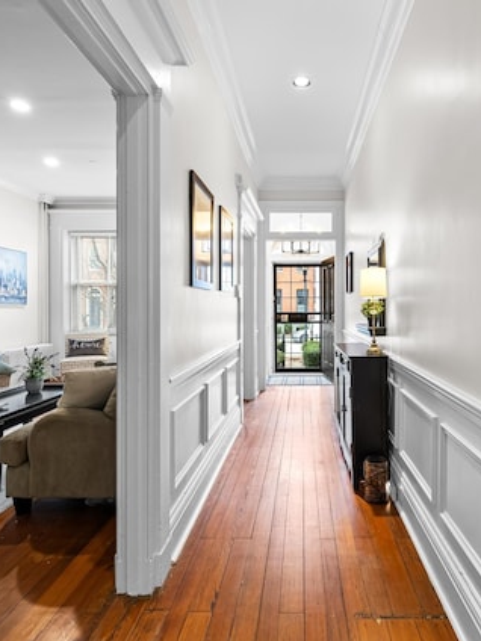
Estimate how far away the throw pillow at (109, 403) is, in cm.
279.8
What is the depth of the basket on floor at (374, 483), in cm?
300.4
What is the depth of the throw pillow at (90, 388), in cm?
284.6
